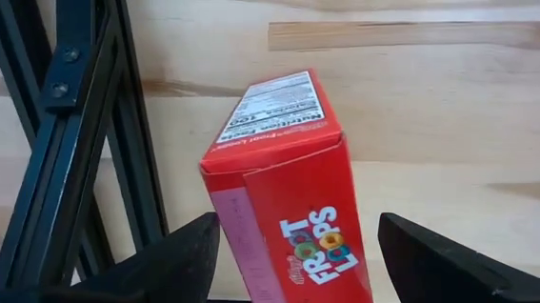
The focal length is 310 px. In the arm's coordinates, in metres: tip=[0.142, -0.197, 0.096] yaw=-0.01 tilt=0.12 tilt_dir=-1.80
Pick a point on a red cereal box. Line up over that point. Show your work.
Red cereal box: at (288, 201)
Where the gripper would land: (303, 228)
Error right in the image: about -0.005 m
Error up in the image: about 0.017 m
Image right, in the arm's axes = (cos(yaw), sin(yaw)) = (cos(-0.01), sin(-0.01)) = (1.000, -0.010)
Image up, in the arm's axes = (-sin(yaw), cos(yaw)) = (0.010, 1.000)
Move = error right * image right + error up * image up = -0.005 * (1.000, -0.010) + 0.017 * (0.010, 1.000) = (-0.005, 0.017) m
New position = tip + move = (0.142, -0.197) + (-0.005, 0.017) = (0.137, -0.180) m
Distance to move = sqrt((-0.005)^2 + 0.017^2) = 0.018 m
Lined up before moving (within 0.02 m)? 0.018 < 0.02, so yes
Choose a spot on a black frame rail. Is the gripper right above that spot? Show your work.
Black frame rail: at (65, 143)
Where the gripper would land: (303, 228)
Error right in the image: about -0.108 m
Error up in the image: about 0.017 m
Image right, in the arm's axes = (cos(yaw), sin(yaw)) = (cos(-0.01), sin(-0.01)) = (1.000, -0.010)
Image up, in the arm's axes = (-sin(yaw), cos(yaw)) = (0.010, 1.000)
Move = error right * image right + error up * image up = -0.108 * (1.000, -0.010) + 0.017 * (0.010, 1.000) = (-0.108, 0.018) m
New position = tip + move = (0.142, -0.197) + (-0.108, 0.018) = (0.034, -0.179) m
Distance to move = sqrt((-0.108)^2 + 0.018^2) = 0.109 m
Lined up (within 0.02 m)? 0.109 >= 0.02, so no
